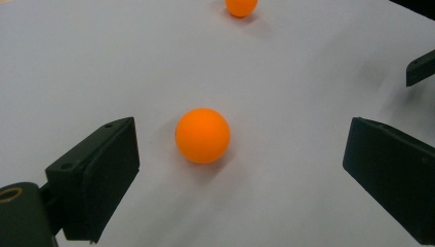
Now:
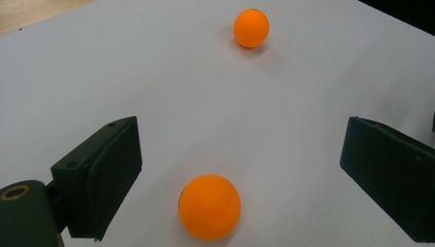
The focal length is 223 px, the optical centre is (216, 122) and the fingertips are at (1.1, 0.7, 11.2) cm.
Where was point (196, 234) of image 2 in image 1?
[191, 158]
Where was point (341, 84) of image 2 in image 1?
[324, 50]
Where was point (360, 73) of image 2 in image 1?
[343, 41]
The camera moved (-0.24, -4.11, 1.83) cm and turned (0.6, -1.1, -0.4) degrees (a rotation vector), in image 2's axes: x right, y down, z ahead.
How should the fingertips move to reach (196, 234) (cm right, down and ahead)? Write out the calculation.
In image 1: (191, 158)
Lens distortion: small
Corrected for the turn = (191, 158) rotated by (-0.6, 1.1, 0.4) degrees = (195, 160)
Parallax in y = 160 - 234 = -74 px
Pixels from centre = 160 - 122 = 38 px
Depth = (focal length * move down - pixels from centre * move ahead) / parallax = (223 * (-4.11) - 38 * 1.83) / (-74) = (-916.53 - 69.54) / (-74) = -986.07 / (-74) = 13.3 cm
Right of the camera = (x - centre x) * depth / focal length = (196 - 216) * 13.3 / 223 = -1.2 cm
Down from the camera = (y - centre y) * depth / focal length = (234 - 122) * 13.3 / 223 = 6.7 cm
From the fingertips = (right, down, depth) - fingertips = (-1.2, 6.7, 13.3) - (1.1, 0.7, 11.2) = (-2.3, 6.0, 2.1) cm
Between the fingers? no
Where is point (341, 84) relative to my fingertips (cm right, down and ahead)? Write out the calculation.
In image 1: (324, 50)
Lens distortion: small
Corrected for the turn = (324, 50) rotated by (-0.6, 1.1, 0.4) degrees = (329, 53)
Parallax in y = 53 - 84 = -31 px
Pixels from centre = 53 - 122 = -69 px
Depth = (focal length * move down - pixels from centre * move ahead) / parallax = (223 * (-4.11) - (-69) * 1.83) / (-31) = (-916.53 - (-126.27)) / (-31) = -790.26 / (-31) = 25.5 cm
Right of the camera = (x - centre x) * depth / focal length = (341 - 216) * 25.5 / 223 = 14.3 cm
Down from the camera = (y - centre y) * depth / focal length = (84 - 122) * 25.5 / 223 = -4.3 cm
From the fingertips = (right, down, depth) - fingertips = (14.3, -4.3, 25.5) - (1.1, 0.7, 11.2) = (13.2, -5.0, 14.3) cm
Between the fingers? no
